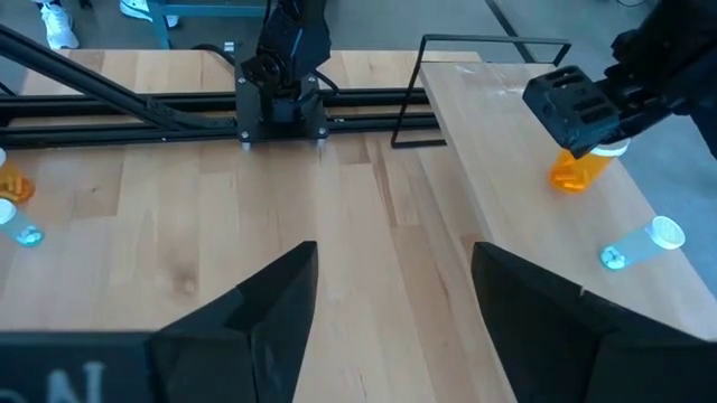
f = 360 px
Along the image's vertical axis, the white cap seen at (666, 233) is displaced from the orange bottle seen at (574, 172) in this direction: down.
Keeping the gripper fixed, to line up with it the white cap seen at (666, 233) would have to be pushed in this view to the left.
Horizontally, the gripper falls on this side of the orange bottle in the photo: left
